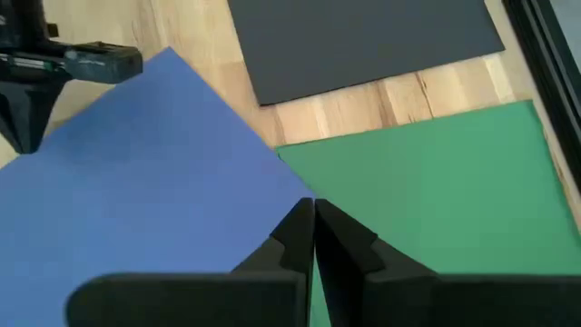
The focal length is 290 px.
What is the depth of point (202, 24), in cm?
31.4
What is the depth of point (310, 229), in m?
0.078
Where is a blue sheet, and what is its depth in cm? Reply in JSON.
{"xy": [154, 191], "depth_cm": 27.6}
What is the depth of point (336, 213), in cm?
8.8
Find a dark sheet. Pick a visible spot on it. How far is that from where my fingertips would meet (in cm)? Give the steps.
Where the fingertips would meet: pixel (317, 213), depth ≈ 10.9 cm
Dark sheet: pixel (323, 45), depth ≈ 32.3 cm
Forward = object depth − fingertip depth = 32.3 − 10.9 = 21.4 cm
Right of the fingertips ≈ 2.8 cm
Down from the fingertips ≈ -14.8 cm
Straight-line distance = √(forward² + right² + down²) = √(21.4² + 2.8² + (-14.8)²) = 26.2 cm
